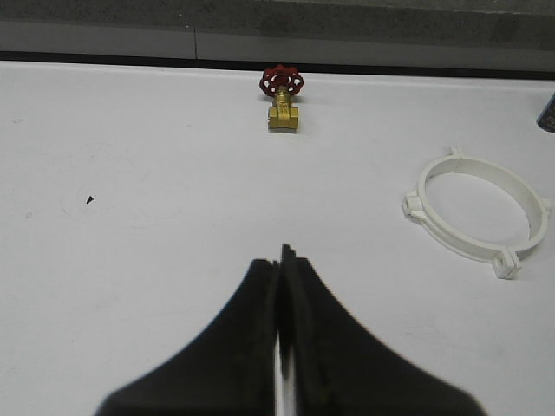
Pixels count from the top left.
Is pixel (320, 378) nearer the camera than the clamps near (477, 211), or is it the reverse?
Pixel (320, 378) is closer.

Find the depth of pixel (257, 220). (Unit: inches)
Maybe 15.8 in.

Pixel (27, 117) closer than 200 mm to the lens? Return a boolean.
false

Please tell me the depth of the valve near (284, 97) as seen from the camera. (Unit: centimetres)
Estimated at 49.1 cm.

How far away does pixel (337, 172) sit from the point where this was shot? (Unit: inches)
Around 17.8 in.

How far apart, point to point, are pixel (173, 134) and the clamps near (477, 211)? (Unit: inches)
Close to 13.0 in.

